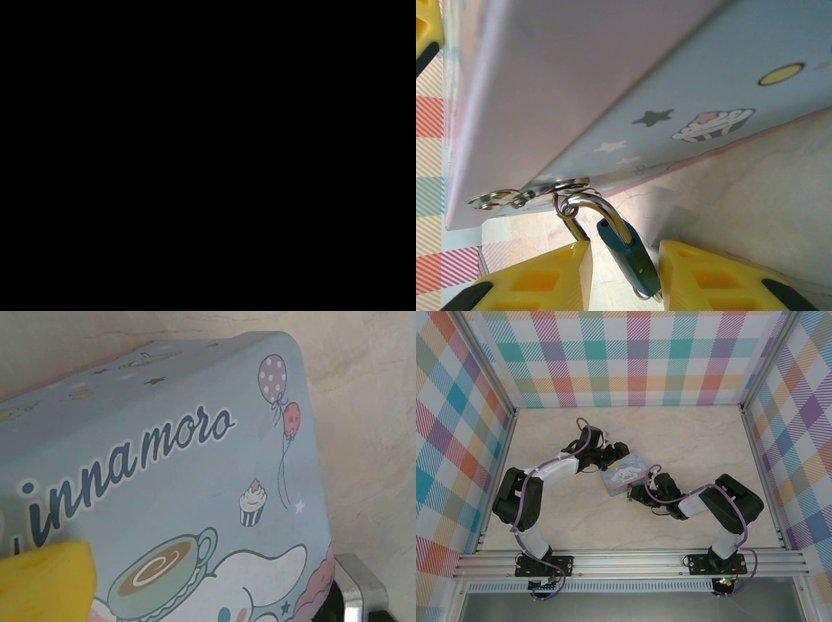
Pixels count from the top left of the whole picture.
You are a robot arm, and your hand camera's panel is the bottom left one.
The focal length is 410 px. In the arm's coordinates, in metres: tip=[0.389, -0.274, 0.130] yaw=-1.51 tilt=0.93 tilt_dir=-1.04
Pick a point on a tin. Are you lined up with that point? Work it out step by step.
Tin: pixel (133, 468)
Spot straight below the gripper: (162, 528)
Error right in the image ≈ -0.009 m
Error up in the image ≈ 0.019 m
Image right, in the arm's axes = (cos(yaw), sin(yaw)) = (cos(-1.51), sin(-1.51)) = (0.061, -0.998)
Image up, in the arm's axes = (-sin(yaw), cos(yaw)) = (0.998, 0.061)
Move = error right × image right + error up × image up = -0.009 × (0.061, -0.998) + 0.019 × (0.998, 0.061) = (0.018, 0.010) m
Goal = tip + move = (0.389, -0.274) + (0.018, 0.010) = (0.407, -0.264) m
Distance to move = √(0.018² + 0.010²) = 0.021 m
Lined up (within 0.02 m)? 0.021 ≥ 0.02, so no
